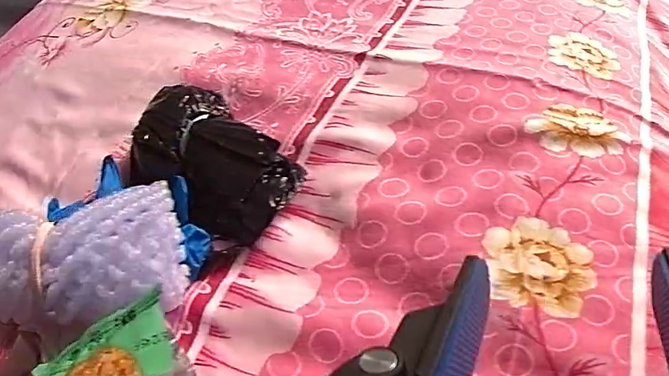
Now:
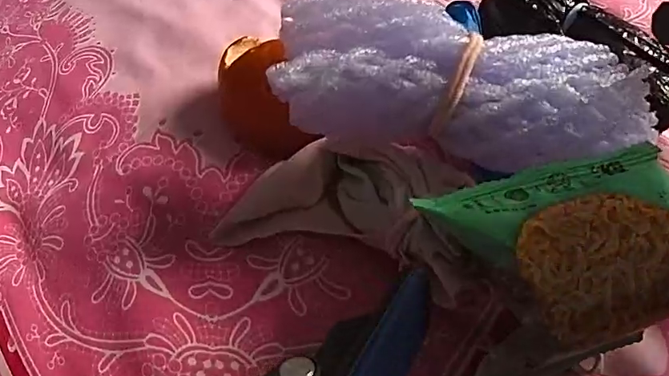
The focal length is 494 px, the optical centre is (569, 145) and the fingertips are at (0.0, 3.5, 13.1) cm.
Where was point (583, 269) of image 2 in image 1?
out of view
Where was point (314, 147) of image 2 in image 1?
[19, 329]
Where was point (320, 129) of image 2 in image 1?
[8, 319]
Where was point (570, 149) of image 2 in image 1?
[109, 305]
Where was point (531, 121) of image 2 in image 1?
[77, 290]
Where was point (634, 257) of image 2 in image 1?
out of view
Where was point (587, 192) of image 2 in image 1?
[101, 348]
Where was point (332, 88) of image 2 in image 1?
out of view
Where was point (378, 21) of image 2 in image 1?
out of view
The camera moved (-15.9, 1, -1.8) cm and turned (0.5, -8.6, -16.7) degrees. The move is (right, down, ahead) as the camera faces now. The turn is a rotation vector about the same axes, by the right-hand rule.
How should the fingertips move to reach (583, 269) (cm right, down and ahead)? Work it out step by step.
In image 1: out of view, so can't triangulate
Estimated depth ≈ 11.5 cm
Right of the camera = (x - centre x) * depth / focal length = (583 - 569) * 11.5 / 494 = 0.3 cm
Down from the camera = (y - centre y) * depth / focal length = (269 - 145) * 11.5 / 494 = 2.9 cm
From the fingertips = (right, down, depth) - fingertips = (0.3, 2.9, 11.5) - (0.0, 3.5, 13.1) = (0.3, -0.6, -1.6) cm
Between the fingers? yes
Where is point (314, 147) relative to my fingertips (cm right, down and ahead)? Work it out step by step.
In image 1: (19, 329)
Lens distortion: too large to triangulate
Estimated depth ≈ 16.1 cm
Right of the camera ≈ -9.2 cm
Down from the camera ≈ 0.1 cm
From the fingertips = (right, down, depth) - fingertips = (-9.2, 0.1, 16.1) - (0.0, 3.5, 13.1) = (-9.2, -3.4, 3.0) cm
Between the fingers? no
